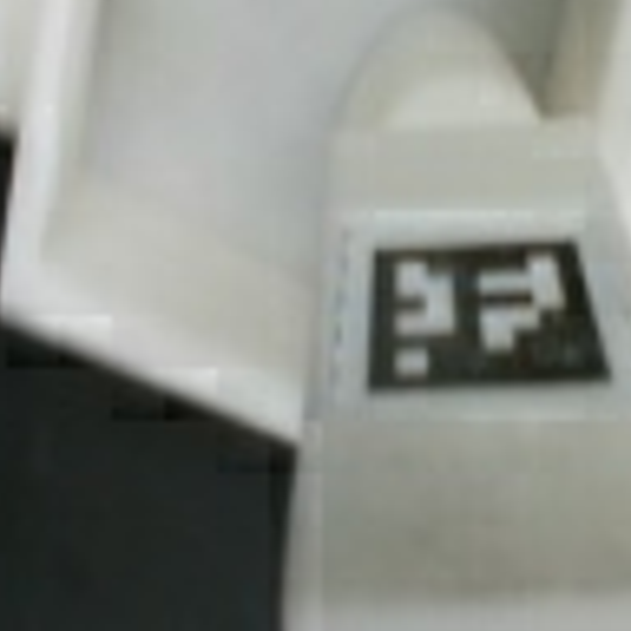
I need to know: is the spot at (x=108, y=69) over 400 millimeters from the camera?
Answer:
No.
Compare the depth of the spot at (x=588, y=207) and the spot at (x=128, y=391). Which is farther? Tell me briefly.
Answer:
The spot at (x=128, y=391) is farther.
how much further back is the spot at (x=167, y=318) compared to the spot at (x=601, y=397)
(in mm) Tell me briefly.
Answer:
Around 59 millimeters deeper.
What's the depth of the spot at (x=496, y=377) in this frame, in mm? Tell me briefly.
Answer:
Maybe 77 millimeters.
